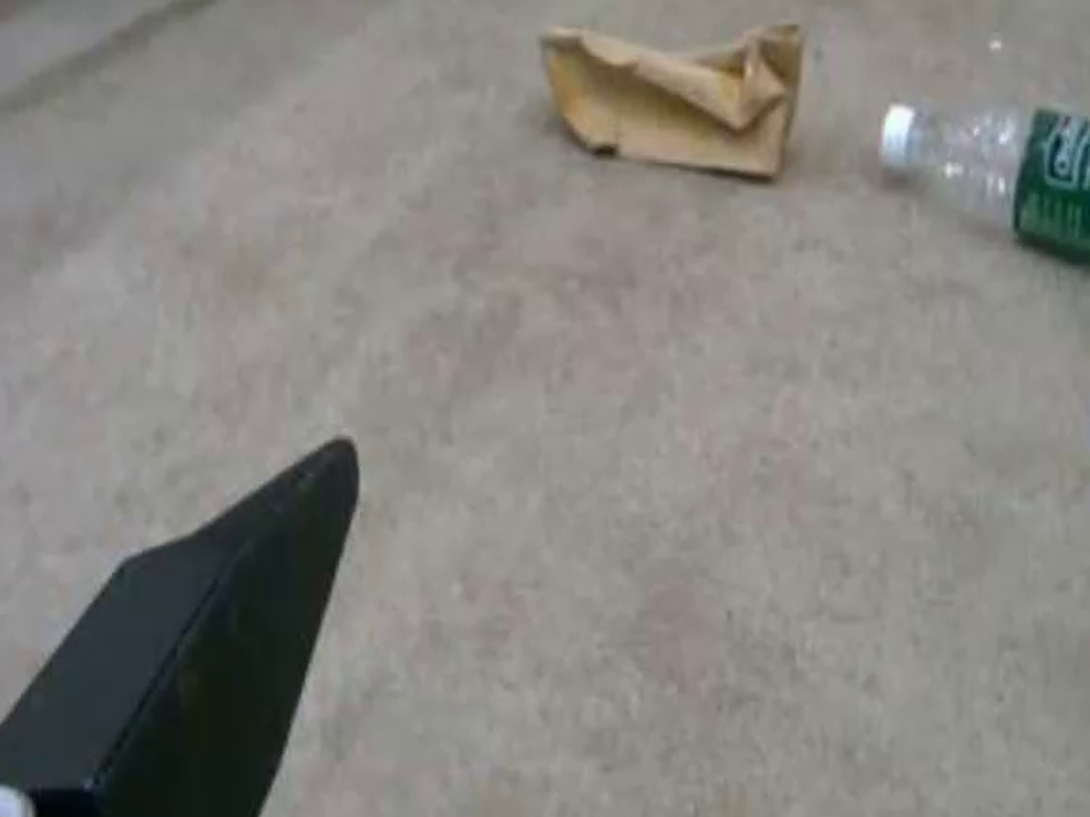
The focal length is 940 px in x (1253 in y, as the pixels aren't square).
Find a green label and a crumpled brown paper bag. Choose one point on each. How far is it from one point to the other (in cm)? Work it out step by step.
Green label: pixel (1047, 182), depth ~ 54.3 cm
Crumpled brown paper bag: pixel (677, 99), depth ~ 63.1 cm
Difference in the image plane ~ 21.9 cm
Depth difference = 63.1 - 54.3 = 8.8 cm
Total distance = sqrt(difference in the image plane**2 + depth difference**2) = sqrt(21.9**2 + 8.8**2) = 23.6 cm
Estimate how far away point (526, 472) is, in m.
0.44
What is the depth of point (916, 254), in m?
0.57
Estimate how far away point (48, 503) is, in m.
0.42
